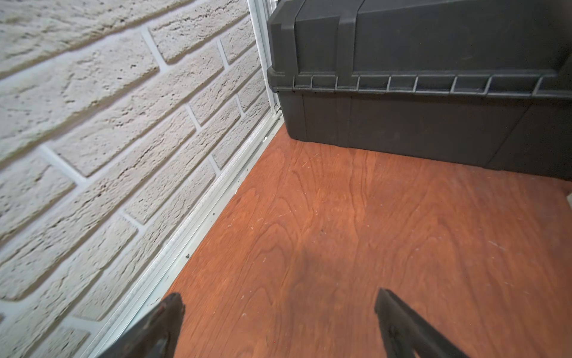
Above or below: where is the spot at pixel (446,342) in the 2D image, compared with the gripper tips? Below
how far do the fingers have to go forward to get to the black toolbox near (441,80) 15.5 cm
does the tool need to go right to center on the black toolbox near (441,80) Yes
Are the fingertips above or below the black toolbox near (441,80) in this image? Below
